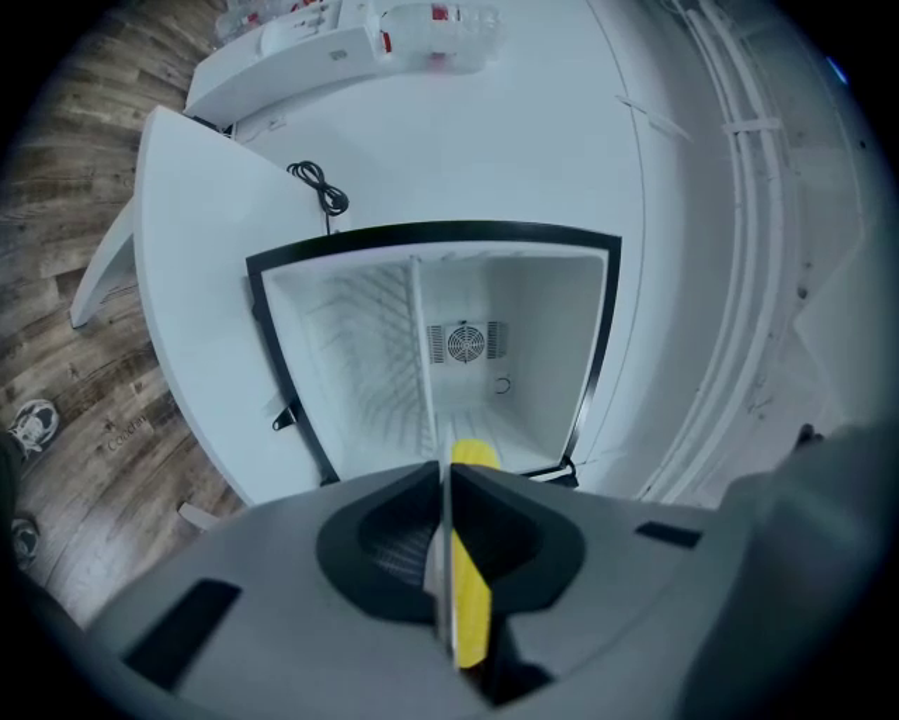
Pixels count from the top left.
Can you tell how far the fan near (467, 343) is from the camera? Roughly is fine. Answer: The depth is 44 cm.
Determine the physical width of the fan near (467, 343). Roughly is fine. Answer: About 8 cm across.
